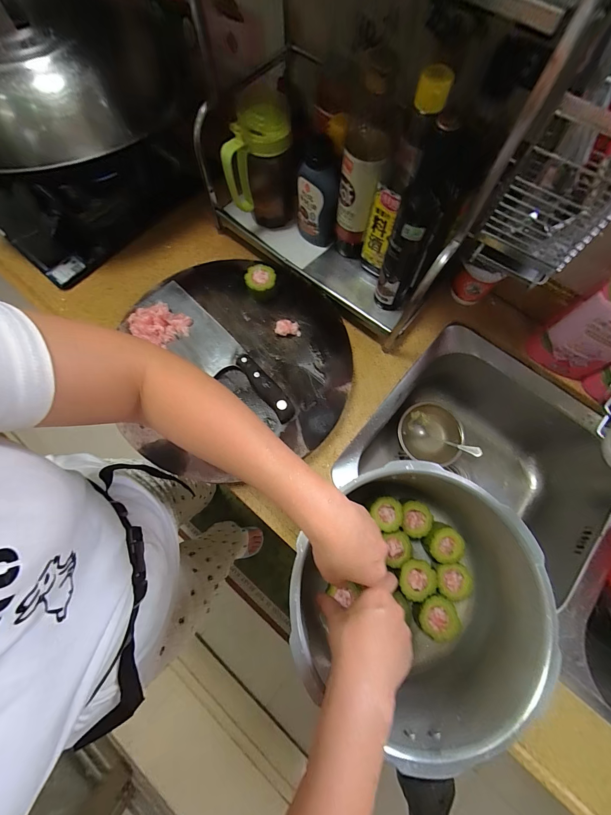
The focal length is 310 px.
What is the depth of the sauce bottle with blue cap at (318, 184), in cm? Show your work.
Edges: (322, 134), (314, 246)
Actual span ≈ 17.6 cm
Span in the image = √((322 − 314)² + (246 − 134)²) = 112 px
Distance = focal length × actual span / span in the image = 310 × 17.6 / 112 = 48.7 cm
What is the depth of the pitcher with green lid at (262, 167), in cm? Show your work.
Edges: (261, 88), (268, 228)
Actual span ≈ 22.2 cm
Span in the image = √((268 − 261)² + (228 − 88)²) = 140 px
Distance = focal length × actual span / span in the image = 310 × 22.2 / 140 = 49.2 cm
